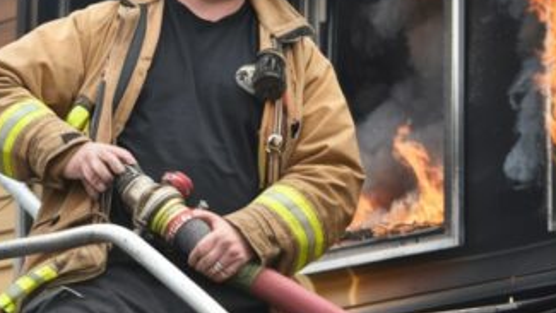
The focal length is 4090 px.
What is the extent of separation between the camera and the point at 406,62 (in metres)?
16.2

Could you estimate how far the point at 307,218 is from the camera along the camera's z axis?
9.23 meters

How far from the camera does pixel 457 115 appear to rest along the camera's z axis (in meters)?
15.2

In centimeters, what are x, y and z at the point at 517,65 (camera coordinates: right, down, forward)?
(88, -33, 1502)

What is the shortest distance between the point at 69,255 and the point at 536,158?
5.70 meters

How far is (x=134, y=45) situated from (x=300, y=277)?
708 millimetres

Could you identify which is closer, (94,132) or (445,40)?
(94,132)

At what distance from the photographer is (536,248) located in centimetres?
1454

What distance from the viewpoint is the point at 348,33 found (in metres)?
16.7

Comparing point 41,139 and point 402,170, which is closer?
point 41,139

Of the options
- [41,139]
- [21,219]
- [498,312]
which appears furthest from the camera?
[21,219]

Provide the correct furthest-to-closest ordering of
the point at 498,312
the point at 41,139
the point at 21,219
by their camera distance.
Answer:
the point at 21,219, the point at 498,312, the point at 41,139

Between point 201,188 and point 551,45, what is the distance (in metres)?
5.47

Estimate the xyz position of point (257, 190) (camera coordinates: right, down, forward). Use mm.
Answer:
(-48, 80, 9613)

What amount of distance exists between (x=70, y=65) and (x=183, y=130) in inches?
13.6

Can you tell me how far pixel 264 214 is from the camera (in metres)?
9.06

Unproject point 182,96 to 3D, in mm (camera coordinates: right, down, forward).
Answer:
(-225, -141, 9606)

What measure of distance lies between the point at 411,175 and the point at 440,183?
0.28 m

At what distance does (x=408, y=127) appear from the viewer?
1591 cm

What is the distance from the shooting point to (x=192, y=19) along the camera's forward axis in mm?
9893

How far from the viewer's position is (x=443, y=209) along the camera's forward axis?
1527cm

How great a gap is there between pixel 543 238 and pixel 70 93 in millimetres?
5045

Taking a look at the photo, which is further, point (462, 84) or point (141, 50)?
point (462, 84)
